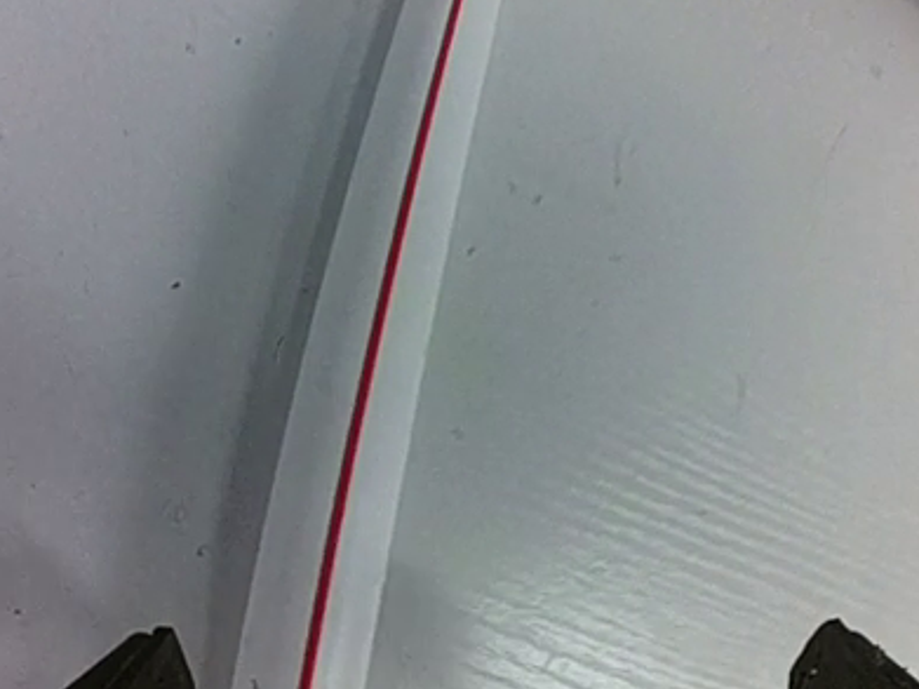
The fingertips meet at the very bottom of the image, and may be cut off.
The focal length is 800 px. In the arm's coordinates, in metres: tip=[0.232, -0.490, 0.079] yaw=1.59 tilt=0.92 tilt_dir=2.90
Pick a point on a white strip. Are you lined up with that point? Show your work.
White strip: pixel (400, 313)
Spot straight below the gripper: (397, 655)
Offset right in the image ≈ -0.003 m
Offset up in the image ≈ 0.077 m
Image right, in the arm's axes = (cos(yaw), sin(yaw)) = (cos(1.59), sin(1.59)) = (-0.019, 1.000)
Image up, in the arm's axes = (-sin(yaw), cos(yaw)) = (-1.000, -0.019)
Move = offset right * image right + offset up * image up = -0.003 * (-0.019, 1.000) + 0.077 * (-1.000, -0.019) = (-0.077, -0.004) m
New position = tip + move = (0.232, -0.490) + (-0.077, -0.004) = (0.155, -0.494) m
Distance to move = sqrt((-0.077)^2 + (-0.004)^2) = 0.077 m
Lined up (within 0.02 m)? 0.077 >= 0.02, so no
